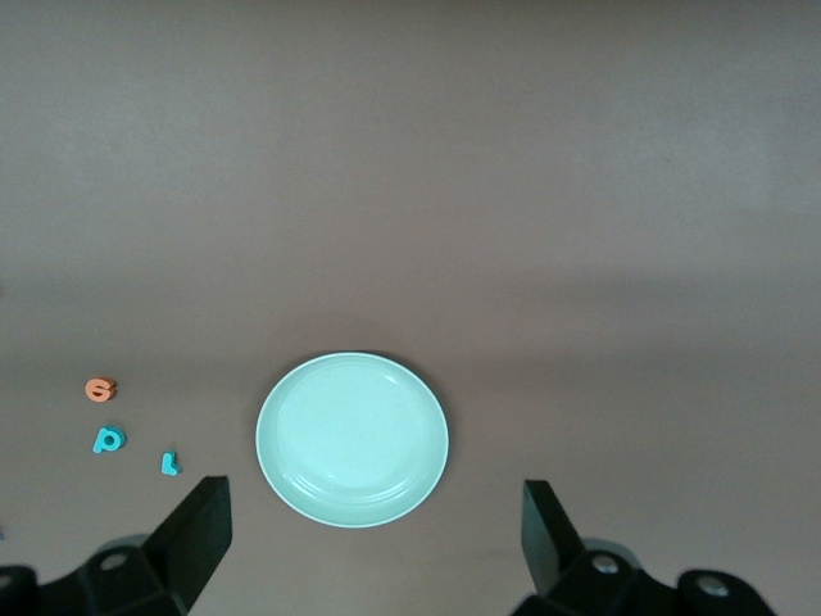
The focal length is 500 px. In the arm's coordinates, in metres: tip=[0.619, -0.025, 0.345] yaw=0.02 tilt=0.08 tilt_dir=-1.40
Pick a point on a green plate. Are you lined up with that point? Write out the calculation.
Green plate: pixel (352, 440)
Where the gripper would land: (395, 302)
Error right in the picture ~ -0.049 m
Error up in the picture ~ -0.149 m
Picture right, in the arm's axes = (cos(yaw), sin(yaw)) = (cos(0.02), sin(0.02)) = (1.000, 0.020)
Picture up, in the arm's axes = (-sin(yaw), cos(yaw)) = (-0.020, 1.000)
Move = error right * picture right + error up * picture up = -0.049 * (1.000, 0.020) + (-0.149) * (-0.020, 1.000) = (-0.046, -0.150) m
Goal = tip + move = (0.619, -0.025) + (-0.046, -0.150) = (0.573, -0.175) m
Distance to move = sqrt((-0.046)**2 + (-0.150)**2) = 0.157 m
Lined up (within 0.02 m)? 0.157 >= 0.02, so no
